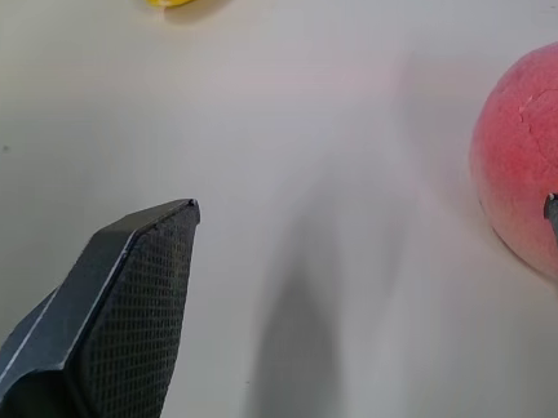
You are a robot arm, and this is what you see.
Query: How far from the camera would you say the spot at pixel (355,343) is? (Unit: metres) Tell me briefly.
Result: Estimated at 0.139 meters.
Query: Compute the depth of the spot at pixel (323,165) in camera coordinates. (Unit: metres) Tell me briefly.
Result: Its depth is about 0.180 meters.
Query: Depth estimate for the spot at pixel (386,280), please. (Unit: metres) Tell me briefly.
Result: The camera is 0.152 meters from the spot at pixel (386,280).
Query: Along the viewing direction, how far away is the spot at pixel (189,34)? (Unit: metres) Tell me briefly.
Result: It's about 0.228 meters away.
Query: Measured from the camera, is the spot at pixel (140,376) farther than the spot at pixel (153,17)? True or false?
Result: false
